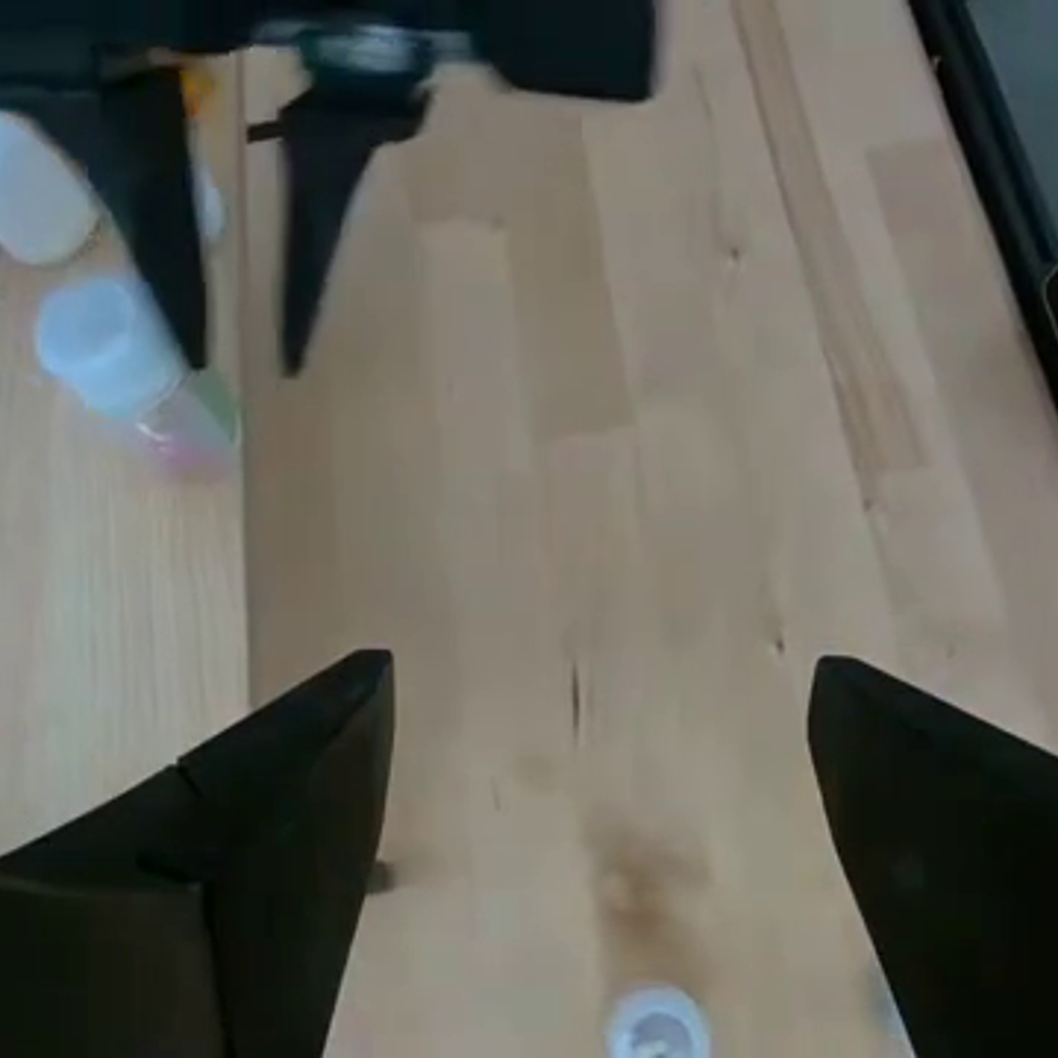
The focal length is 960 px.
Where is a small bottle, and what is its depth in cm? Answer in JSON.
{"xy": [110, 354], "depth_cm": 23.3}
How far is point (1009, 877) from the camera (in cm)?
7.0
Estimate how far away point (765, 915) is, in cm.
35.9
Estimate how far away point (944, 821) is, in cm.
7.8
